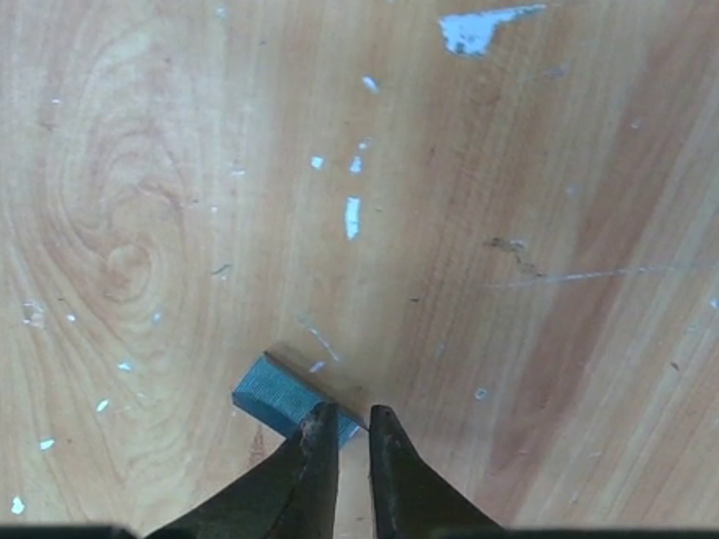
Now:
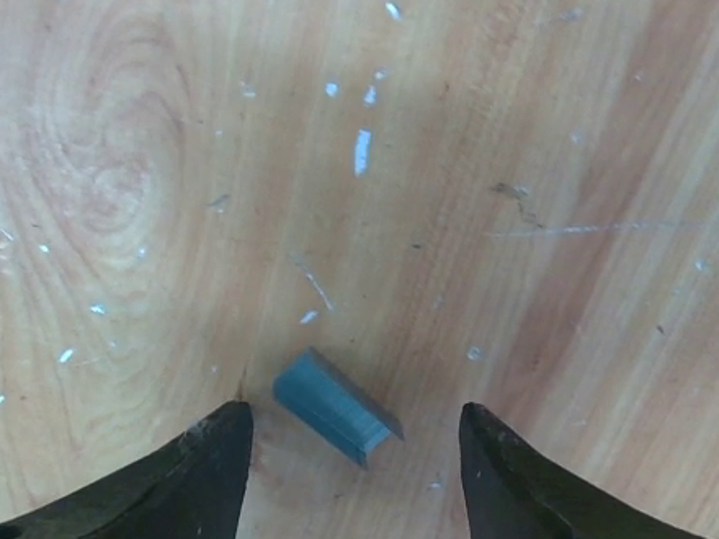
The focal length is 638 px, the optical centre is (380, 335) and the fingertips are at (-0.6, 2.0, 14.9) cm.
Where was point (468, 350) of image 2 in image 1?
[474, 391]
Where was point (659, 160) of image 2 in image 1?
[663, 205]
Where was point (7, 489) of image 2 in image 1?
[66, 513]
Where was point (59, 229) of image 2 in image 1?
[82, 301]
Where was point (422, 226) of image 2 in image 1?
[418, 281]
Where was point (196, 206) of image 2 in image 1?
[201, 275]
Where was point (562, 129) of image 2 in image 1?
[556, 182]
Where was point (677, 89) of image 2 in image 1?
[680, 133]
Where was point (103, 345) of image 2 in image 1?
[133, 396]
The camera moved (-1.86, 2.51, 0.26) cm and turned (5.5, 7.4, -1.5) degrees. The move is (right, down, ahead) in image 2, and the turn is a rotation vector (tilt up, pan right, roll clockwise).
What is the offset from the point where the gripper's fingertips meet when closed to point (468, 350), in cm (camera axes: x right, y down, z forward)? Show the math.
Same point in image 1: (474, 391)
Lens distortion: small
With the camera's turn undone = (474, 391) rotated by (-5.5, -7.4, 1.5) degrees = (389, 454)
Shift in y = 454 − 350 = 104 px
Pixels from centre = 454 − 335 = 119 px
Depth = (focal length × move down − pixels from centre × move ahead) ÷ shift = (638 × 2.51 − 119 × 0.26) ÷ 104 = (1601.38 − 30.94) ÷ 104 = 1570.44 ÷ 104 = 15.1 cm
Right of the camera = (x − centre x) × depth ÷ focal length = (468 − 380) × 15.1 ÷ 638 = 2.1 cm
Down from the camera = (y − centre y) × depth ÷ focal length = (350 − 335) × 15.1 ÷ 638 = 0.4 cm
From the fingertips = (right, down, depth) − fingertips = (2.1, 0.4, 15.1) − (-0.6, 2.0, 14.9) = (2.7, -1.6, 0.2) cm
Between the fingers? maybe
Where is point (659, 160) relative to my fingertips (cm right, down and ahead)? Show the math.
Same point in image 1: (663, 205)
Lens distortion: small
With the camera's turn undone = (663, 205) rotated by (-5.5, -7.4, 1.5) degrees = (568, 278)
Shift in y = 278 − 160 = 118 px
Pixels from centre = 278 − 335 = -57 px
Depth = (focal length × move down − pixels from centre × move ahead) ÷ shift = (638 × 2.51 − (-57) × 0.26) ÷ 118 = (1601.38 − (-14.82)) ÷ 118 = 1616.2 ÷ 118 = 13.7 cm
Right of the camera = (x − centre x) × depth ÷ focal length = (659 − 380) × 13.7 ÷ 638 = 6.0 cm
Down from the camera = (y − centre y) × depth ÷ focal length = (160 − 335) × 13.7 ÷ 638 = -3.8 cm
From the fingertips = (right, down, depth) − fingertips = (6.0, -3.8, 13.7) − (-0.6, 2.0, 14.9) = (6.6, -5.8, -1.2) cm
Between the fingers? no
